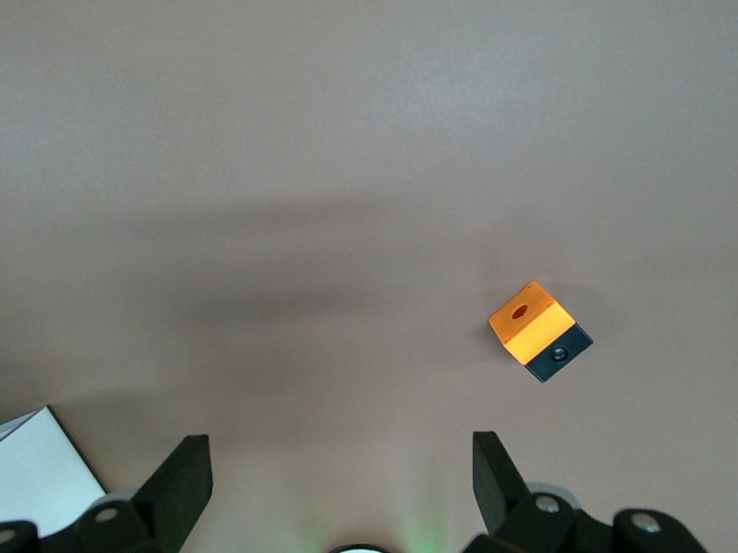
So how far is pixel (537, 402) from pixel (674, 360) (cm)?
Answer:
About 17.3 centimetres.
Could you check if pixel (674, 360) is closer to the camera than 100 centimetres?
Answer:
Yes.
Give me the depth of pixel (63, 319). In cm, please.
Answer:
About 55.1 centimetres.
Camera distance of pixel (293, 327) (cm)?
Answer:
About 54.8 centimetres.
